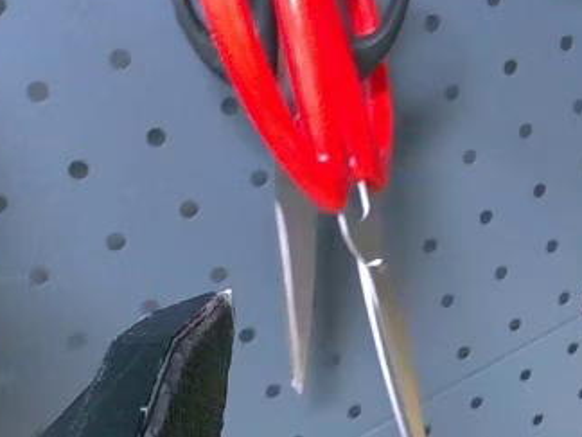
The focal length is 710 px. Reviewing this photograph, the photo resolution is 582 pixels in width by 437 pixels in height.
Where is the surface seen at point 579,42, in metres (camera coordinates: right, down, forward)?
(0.104, -0.064, 0.251)

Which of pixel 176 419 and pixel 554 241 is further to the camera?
pixel 554 241

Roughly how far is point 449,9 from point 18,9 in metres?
0.131

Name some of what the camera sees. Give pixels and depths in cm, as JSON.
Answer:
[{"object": "red-handled scissors", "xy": [302, 51], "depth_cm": 16.4}]

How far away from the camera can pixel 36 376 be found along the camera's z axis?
0.734 ft

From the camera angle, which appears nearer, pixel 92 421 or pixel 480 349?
pixel 92 421

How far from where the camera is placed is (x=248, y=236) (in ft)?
0.758

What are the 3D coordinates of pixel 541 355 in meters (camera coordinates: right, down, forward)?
(0.104, 0.057, 0.284)

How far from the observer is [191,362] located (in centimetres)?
8.4

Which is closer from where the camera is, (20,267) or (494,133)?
(20,267)

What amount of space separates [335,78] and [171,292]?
0.316 ft

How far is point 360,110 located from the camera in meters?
0.179

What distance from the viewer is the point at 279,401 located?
9.94 inches

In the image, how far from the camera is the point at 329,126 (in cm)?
16.4

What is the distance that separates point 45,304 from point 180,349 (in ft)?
0.492

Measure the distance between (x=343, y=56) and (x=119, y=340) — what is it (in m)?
0.108

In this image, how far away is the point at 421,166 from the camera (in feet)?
0.803

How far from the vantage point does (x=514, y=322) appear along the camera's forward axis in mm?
278
